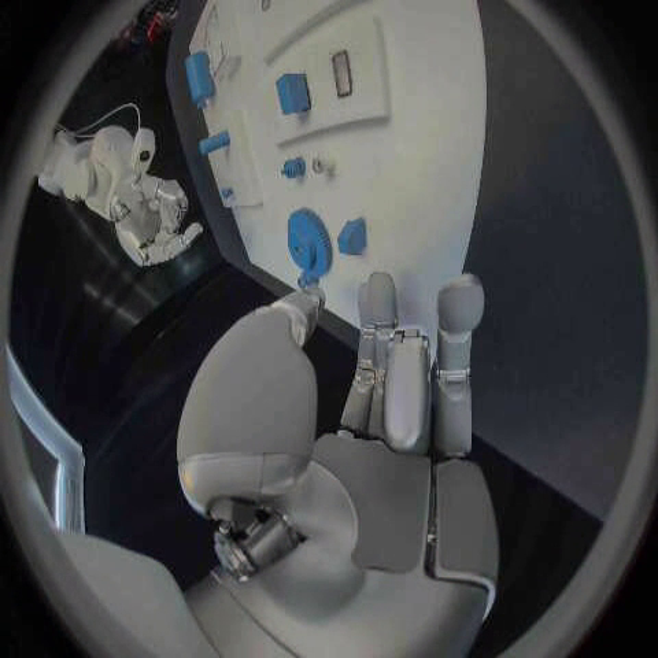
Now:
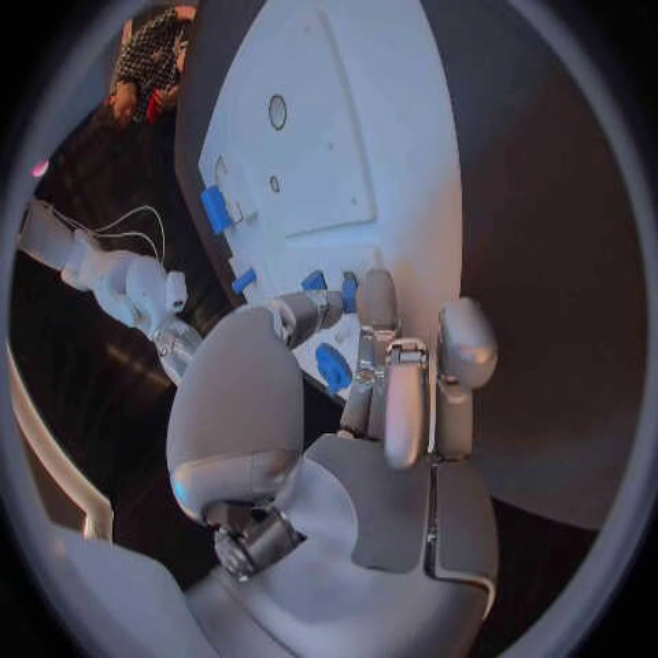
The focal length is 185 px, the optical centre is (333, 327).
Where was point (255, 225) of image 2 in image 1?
[237, 76]
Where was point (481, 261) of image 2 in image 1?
moved
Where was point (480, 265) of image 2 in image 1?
moved
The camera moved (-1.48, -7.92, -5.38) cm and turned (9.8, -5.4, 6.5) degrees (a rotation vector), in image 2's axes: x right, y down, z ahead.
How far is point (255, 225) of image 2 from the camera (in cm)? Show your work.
Match in image 1: (237, 76)
Lens distortion: too large to triangulate
Depth ≈ 20.9 cm
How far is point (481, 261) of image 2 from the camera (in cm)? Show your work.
Match in image 1: it moved, so can't triangulate
Depth ≈ 7.9 cm
